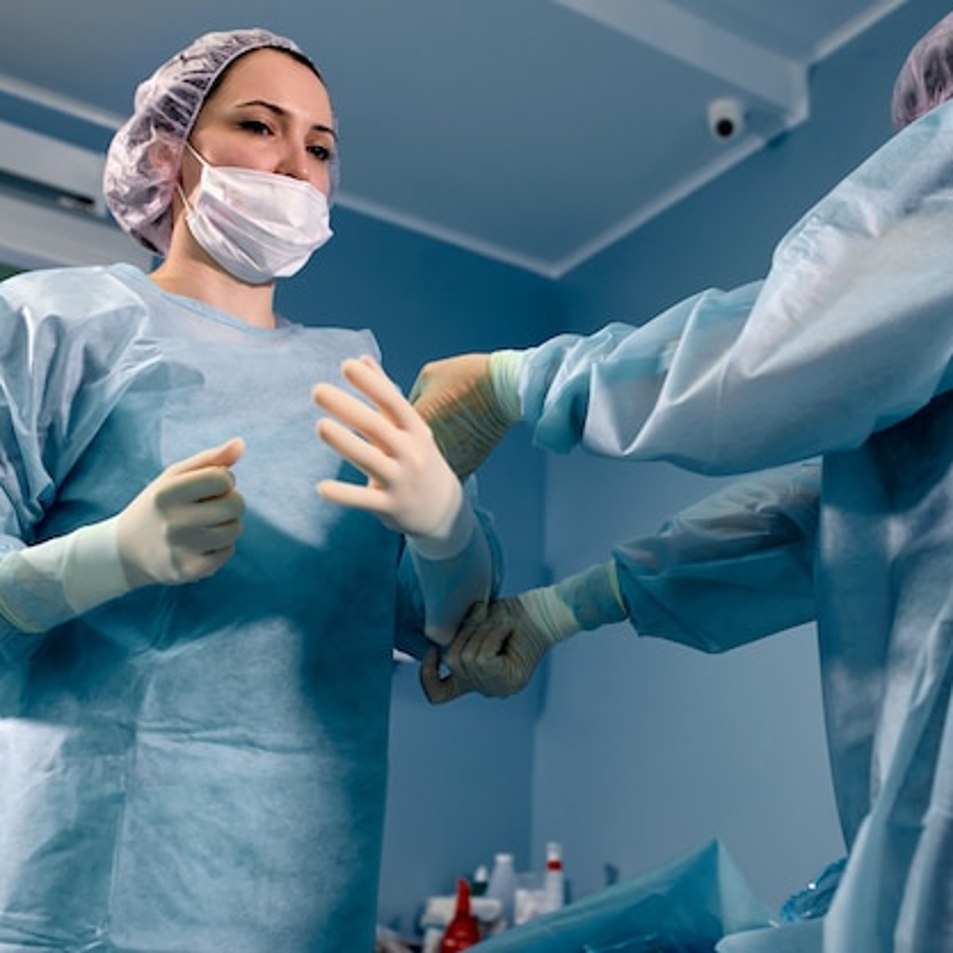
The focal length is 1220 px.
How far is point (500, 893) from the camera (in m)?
2.52
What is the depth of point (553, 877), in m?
2.48
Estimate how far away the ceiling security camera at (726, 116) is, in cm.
248.4
